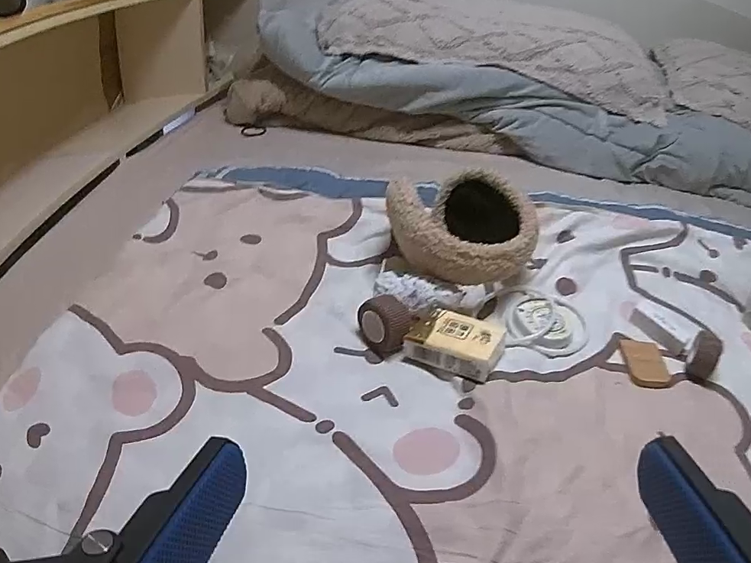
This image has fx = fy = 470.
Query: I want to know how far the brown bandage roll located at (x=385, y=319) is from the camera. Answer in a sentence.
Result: The z-distance from the camera to the brown bandage roll located at (x=385, y=319) is 38.6cm.
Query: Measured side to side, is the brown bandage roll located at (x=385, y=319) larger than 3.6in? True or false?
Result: false
